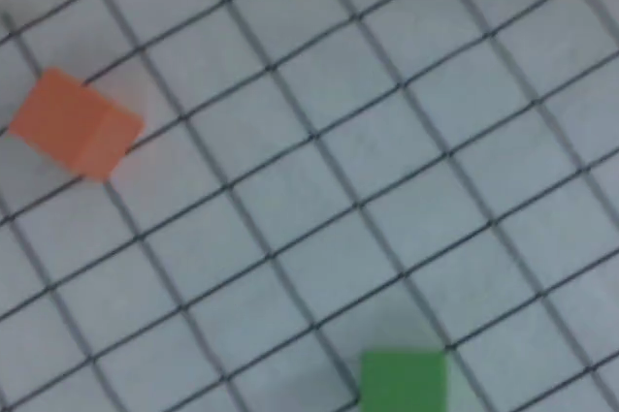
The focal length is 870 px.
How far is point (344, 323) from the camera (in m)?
0.399
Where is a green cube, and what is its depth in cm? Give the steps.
Position in the image: (402, 374)
Opposite edges: (361, 388), (447, 390)
Size in the image = sqrt((447 - 361)^2 + (390 - 388)^2) = 86 px
Real size ≈ 3.5 cm
Distance from the camera = focal length * real size / size in the image = 870 * 3.5 / 86 = 35.4 cm
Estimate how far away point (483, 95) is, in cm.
40.9
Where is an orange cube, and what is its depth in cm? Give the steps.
Position in the image: (70, 122)
Opposite edges: (55, 160), (98, 93)
Size in the image = sqrt((98 - 55)^2 + (160 - 93)^2) = 80 px
Real size ≈ 3.5 cm
Distance from the camera = focal length * real size / size in the image = 870 * 3.5 / 80 = 38.1 cm
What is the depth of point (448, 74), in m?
0.412
